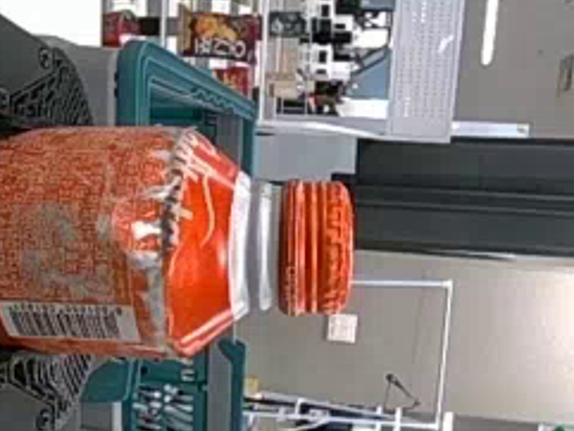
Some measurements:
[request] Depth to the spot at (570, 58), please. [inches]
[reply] Estimated at 153.0 in.
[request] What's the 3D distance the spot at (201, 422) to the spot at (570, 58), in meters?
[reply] Estimated: 4.214 m.
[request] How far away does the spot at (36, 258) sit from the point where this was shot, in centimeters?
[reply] Estimated at 12.4 cm.
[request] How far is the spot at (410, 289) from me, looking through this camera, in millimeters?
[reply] 2244 mm or so.
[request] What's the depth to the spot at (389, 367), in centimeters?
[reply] Depth: 227.9 cm.
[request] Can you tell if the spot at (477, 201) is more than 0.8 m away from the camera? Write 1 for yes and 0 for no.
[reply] 1
